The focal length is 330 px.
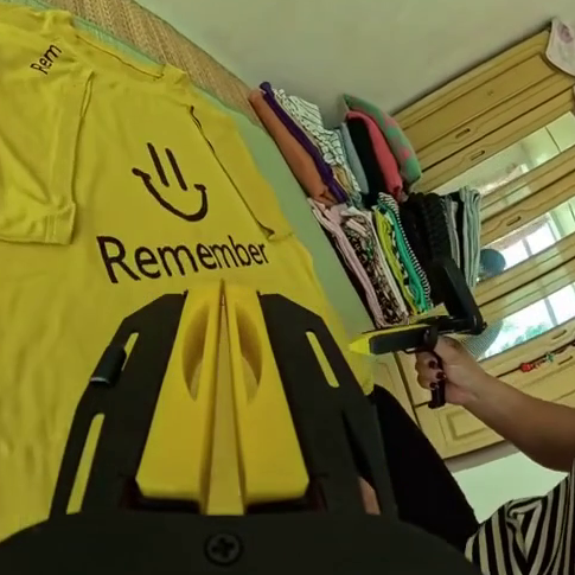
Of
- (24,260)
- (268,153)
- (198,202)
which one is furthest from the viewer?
(268,153)

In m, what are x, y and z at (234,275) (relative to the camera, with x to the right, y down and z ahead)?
(-0.079, -0.018, 0.495)

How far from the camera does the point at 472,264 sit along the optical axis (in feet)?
4.814

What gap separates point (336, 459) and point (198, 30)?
1260mm

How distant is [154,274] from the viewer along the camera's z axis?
353 millimetres

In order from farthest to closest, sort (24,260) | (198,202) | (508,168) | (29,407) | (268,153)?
(508,168), (268,153), (198,202), (24,260), (29,407)

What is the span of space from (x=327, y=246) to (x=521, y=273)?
139.8 centimetres

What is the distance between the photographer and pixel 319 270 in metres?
0.863

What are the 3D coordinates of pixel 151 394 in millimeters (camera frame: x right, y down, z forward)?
(-33, 26, 74)

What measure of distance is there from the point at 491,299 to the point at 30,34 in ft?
7.215

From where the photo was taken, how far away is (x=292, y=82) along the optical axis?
1.360 m

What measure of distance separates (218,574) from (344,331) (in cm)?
76.0

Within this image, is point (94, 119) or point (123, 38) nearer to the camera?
point (94, 119)

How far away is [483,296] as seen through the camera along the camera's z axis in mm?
1817

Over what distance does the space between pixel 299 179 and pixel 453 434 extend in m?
1.811

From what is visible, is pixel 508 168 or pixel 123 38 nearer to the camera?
pixel 123 38

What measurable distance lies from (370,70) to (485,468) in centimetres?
227.7

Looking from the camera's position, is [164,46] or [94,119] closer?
[94,119]

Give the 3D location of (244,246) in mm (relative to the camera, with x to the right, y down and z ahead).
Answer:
(-73, -72, 572)

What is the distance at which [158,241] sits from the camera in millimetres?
385

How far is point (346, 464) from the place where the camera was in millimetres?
68

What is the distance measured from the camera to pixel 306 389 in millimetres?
84

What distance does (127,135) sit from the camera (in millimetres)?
414
